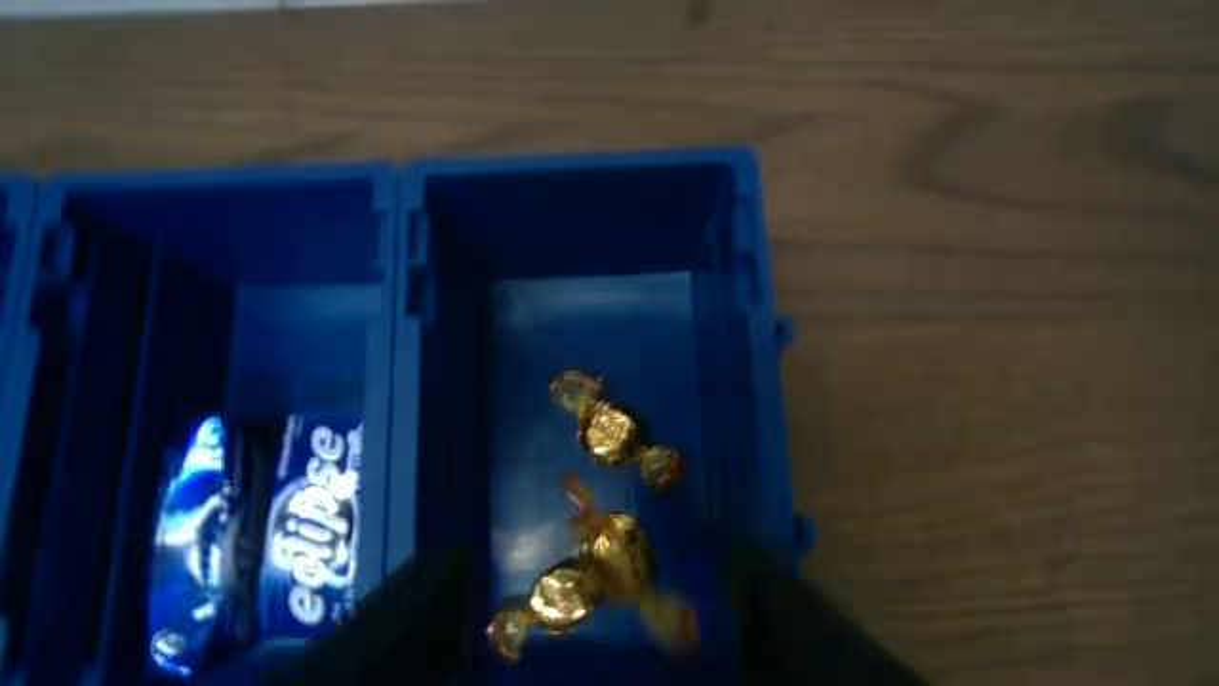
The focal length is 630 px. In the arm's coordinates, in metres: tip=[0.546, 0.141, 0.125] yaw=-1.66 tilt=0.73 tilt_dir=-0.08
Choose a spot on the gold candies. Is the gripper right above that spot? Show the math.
Gold candies: pixel (608, 437)
Where the gripper would land: (609, 518)
Error right in the picture ≈ -0.001 m
Error up in the picture ≈ 0.028 m
Picture right, in the arm's axes = (cos(yaw), sin(yaw)) = (cos(-1.66), sin(-1.66)) = (-0.089, -0.996)
Picture up, in the arm's axes = (-sin(yaw), cos(yaw)) = (0.996, -0.089)
Move = error right × picture right + error up × picture up = -0.001 × (-0.089, -0.996) + 0.028 × (0.996, -0.089) = (0.028, -0.001) m
Target = tip + move = (0.546, 0.141) + (0.028, -0.001) = (0.574, 0.140) m
Distance to move = √(0.028² + (-0.001)²) = 0.028 m
Lined up (within 0.02 m)? 0.028 ≥ 0.02, so no
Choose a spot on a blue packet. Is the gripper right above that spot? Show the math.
Blue packet: pixel (286, 524)
Where the gripper would land: (609, 518)
Error right in the picture ≈ -0.102 m
Error up in the picture ≈ -0.005 m
Picture right, in the arm's axes = (cos(yaw), sin(yaw)) = (cos(-1.66), sin(-1.66)) = (-0.089, -0.996)
Picture up, in the arm's axes = (-sin(yaw), cos(yaw)) = (0.996, -0.089)
Move = error right × picture right + error up × picture up = -0.102 × (-0.089, -0.996) + (-0.005) × (0.996, -0.089) = (0.004, 0.102) m
Target = tip + move = (0.546, 0.141) + (0.004, 0.102) = (0.550, 0.243) m
Distance to move = √(0.004² + 0.102²) = 0.102 m
Lined up (within 0.02 m)? 0.102 ≥ 0.02, so no
